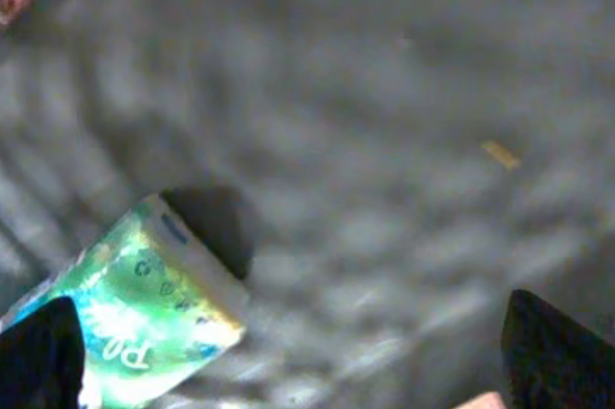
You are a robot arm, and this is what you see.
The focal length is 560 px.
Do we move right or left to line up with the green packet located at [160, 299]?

Left.

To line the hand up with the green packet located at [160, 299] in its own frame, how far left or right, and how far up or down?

Left: 1.6 inches; down: 1.9 inches.

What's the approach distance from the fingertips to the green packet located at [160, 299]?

2.3 inches.

